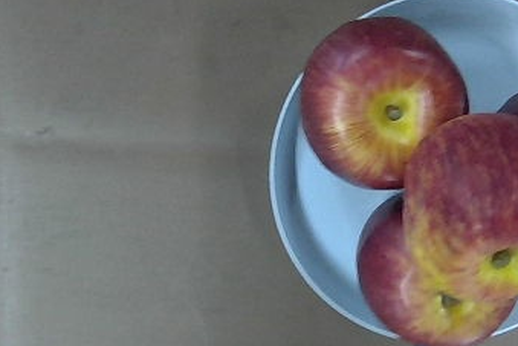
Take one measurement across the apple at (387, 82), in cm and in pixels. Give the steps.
Real size ≈ 7.2 cm
Endpoints: (322, 161), (429, 33)
Size in pixels = √((429 − 322)² + (161 − 33)²) = 167 px
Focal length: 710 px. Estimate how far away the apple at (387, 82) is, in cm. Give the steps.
Depth = focal length × real size ÷ size in pixels = 710 × 7.2 ÷ 167 = 30.6 cm
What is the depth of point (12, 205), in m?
0.379
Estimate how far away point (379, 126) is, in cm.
30.4
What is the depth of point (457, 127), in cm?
27.4
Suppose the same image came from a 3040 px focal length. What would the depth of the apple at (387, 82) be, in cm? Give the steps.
Depth = focal length × real size ÷ size in pixels = 3040 × 7.2 ÷ 167 = 131.1 cm
